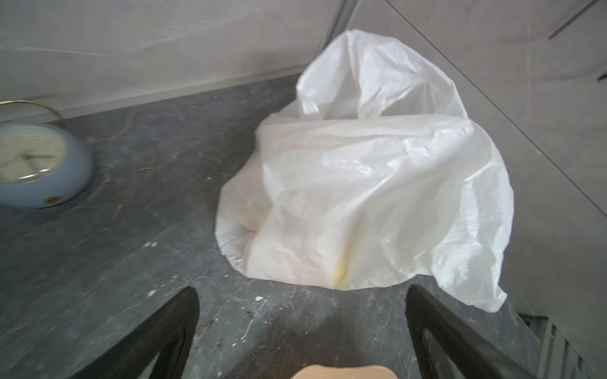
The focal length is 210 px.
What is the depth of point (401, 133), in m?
0.187
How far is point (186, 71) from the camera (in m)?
0.385
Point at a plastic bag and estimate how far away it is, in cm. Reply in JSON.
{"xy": [367, 196], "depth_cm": 20.4}
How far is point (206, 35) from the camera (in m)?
0.362
